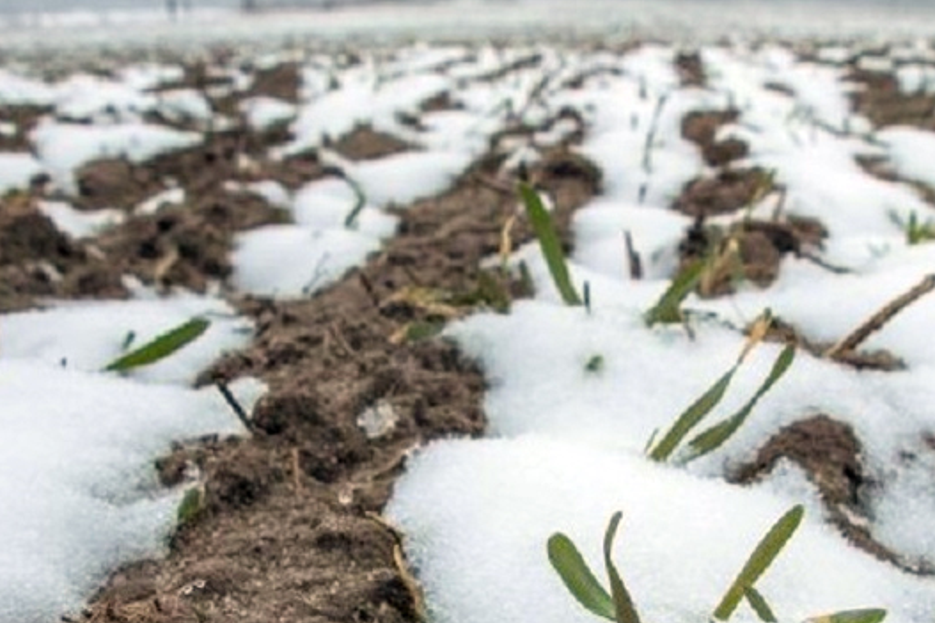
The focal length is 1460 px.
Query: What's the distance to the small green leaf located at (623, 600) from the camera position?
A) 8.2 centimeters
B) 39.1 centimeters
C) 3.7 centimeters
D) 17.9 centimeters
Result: B) 39.1 centimeters
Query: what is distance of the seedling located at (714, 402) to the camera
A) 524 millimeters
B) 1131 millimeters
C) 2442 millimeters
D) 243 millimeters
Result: A) 524 millimeters
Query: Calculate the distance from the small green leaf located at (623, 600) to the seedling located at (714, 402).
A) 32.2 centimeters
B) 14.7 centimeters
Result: B) 14.7 centimeters
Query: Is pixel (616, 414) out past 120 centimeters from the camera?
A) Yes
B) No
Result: B) No
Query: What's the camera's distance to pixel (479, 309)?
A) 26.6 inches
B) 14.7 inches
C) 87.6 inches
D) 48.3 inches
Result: A) 26.6 inches
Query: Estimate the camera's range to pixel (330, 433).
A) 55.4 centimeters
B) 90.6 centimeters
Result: A) 55.4 centimeters
